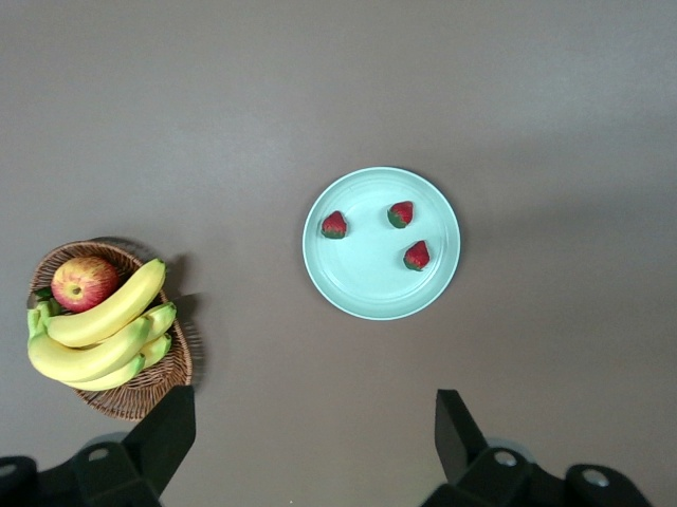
Input: to reach the pale mint-green plate at (x=358, y=271) the gripper should move how much each direction in its frame
[cm]
Output: I'd say 3.1cm right, 0.9cm up and 39.1cm forward.
Input: From the wrist cam's point of view, where is the strawberry at (x=417, y=258) relative to the gripper's aim, horizontally and vertically (cm)?
Output: Go 10.5cm right and 3.1cm up.
Input: Along the gripper's axis, how far is the strawberry at (x=417, y=258) ahead of the jaws (cm)?
Output: Estimated 35.8cm.
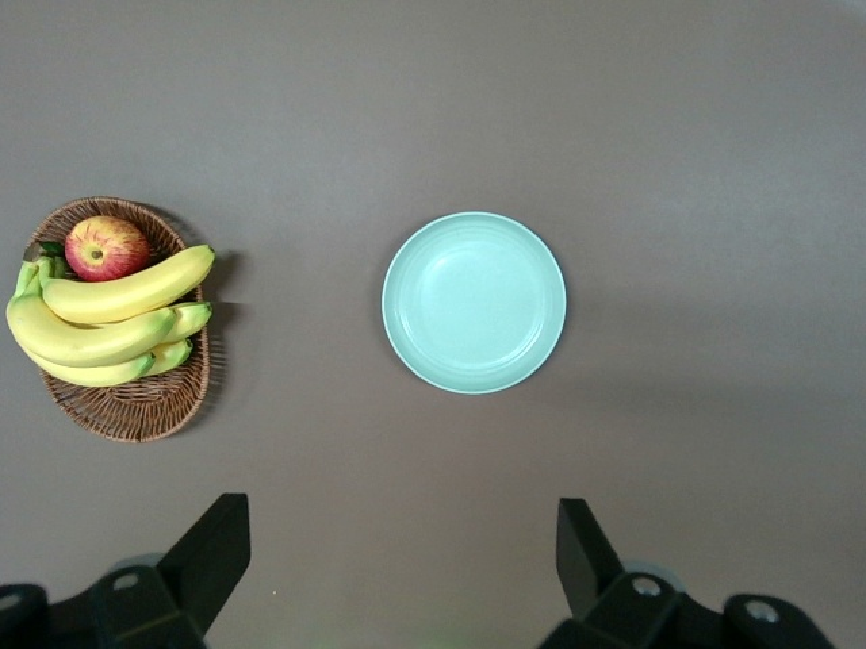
Input: to reach the pale mint-green plate at (x=474, y=294) the gripper should move how much each direction in its frame
[cm]
Output: I'd say 5.1cm right, 6.5cm up and 43.1cm forward.
